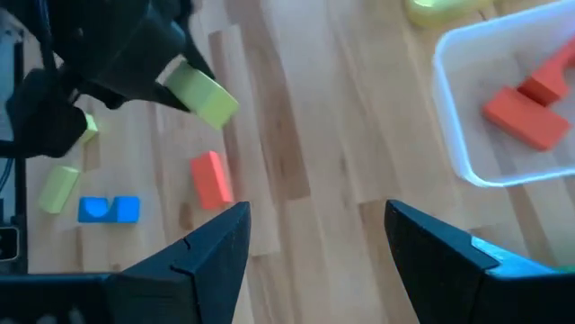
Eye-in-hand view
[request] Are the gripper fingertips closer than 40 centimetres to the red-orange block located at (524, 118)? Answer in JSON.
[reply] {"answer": true}
